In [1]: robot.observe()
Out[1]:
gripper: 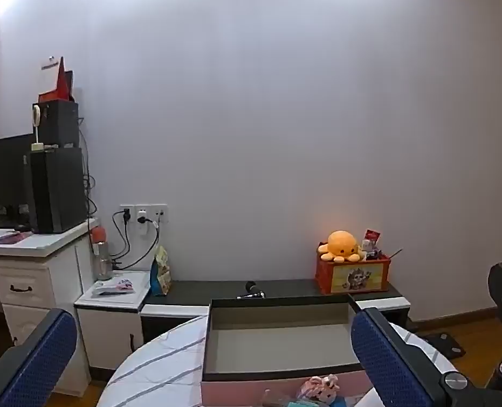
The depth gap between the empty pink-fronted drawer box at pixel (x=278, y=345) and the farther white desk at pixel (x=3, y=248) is 0.5 meters.
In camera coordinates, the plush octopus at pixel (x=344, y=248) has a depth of 1.4 meters.
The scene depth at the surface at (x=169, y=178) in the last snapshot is 1.5 meters.
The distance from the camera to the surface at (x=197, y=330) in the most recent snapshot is 0.6 meters.
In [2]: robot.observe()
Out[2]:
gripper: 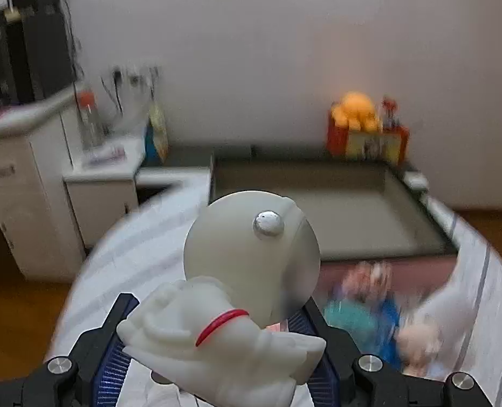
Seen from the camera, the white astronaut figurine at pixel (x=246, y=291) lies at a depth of 0.1 meters.
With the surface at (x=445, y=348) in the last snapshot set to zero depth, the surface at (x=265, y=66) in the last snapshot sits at 1.1 meters.
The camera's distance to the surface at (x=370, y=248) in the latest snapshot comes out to 0.4 meters.
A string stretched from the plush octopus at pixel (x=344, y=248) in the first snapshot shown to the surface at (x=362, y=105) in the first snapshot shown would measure 0.7 meters.
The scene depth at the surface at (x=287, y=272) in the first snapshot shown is 1.6 meters.
